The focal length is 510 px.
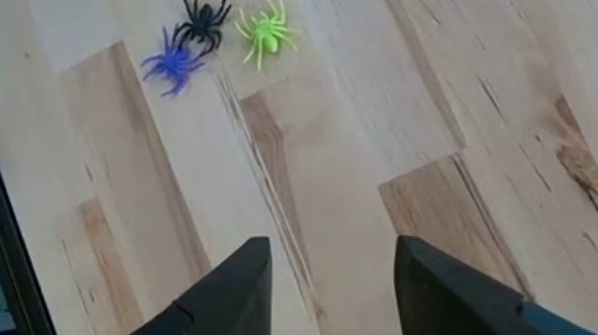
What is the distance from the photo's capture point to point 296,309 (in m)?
0.24

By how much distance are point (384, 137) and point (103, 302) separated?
0.17 meters

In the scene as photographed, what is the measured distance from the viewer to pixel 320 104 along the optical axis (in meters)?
0.24

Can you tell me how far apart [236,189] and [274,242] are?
3.2 cm

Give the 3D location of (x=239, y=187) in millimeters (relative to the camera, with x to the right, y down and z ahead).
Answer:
(-29, 10, 248)

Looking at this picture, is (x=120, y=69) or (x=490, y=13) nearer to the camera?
(x=490, y=13)

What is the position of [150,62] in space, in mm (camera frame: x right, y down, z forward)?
(-76, -54, 260)

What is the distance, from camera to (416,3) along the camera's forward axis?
0.23 meters

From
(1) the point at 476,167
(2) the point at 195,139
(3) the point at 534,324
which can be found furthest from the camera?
(2) the point at 195,139

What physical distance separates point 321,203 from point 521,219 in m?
0.09

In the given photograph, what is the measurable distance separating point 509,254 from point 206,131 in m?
0.15

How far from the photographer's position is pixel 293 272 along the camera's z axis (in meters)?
0.24

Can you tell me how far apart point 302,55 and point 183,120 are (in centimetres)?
6.7

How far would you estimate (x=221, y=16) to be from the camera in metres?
0.25

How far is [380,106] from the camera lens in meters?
0.23

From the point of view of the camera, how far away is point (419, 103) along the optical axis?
9.13 inches

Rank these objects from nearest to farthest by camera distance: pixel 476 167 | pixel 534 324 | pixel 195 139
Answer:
pixel 534 324 < pixel 476 167 < pixel 195 139

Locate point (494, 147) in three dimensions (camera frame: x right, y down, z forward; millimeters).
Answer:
(85, -9, 225)

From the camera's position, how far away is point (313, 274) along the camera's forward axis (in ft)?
0.79

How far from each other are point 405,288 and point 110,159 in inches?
8.05

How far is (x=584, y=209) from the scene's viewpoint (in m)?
0.22

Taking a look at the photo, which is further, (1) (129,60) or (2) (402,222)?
(1) (129,60)

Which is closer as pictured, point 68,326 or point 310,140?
point 310,140
